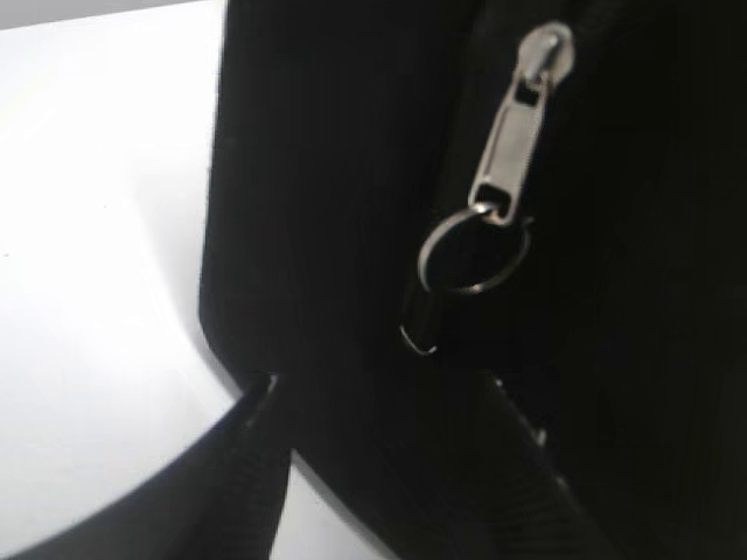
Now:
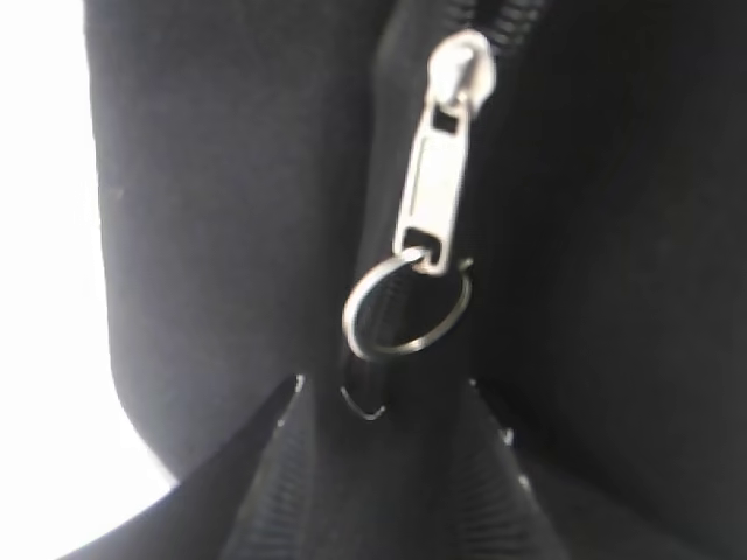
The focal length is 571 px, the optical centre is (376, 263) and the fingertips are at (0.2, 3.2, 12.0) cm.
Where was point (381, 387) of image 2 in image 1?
[436, 328]
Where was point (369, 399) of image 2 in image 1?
[423, 339]
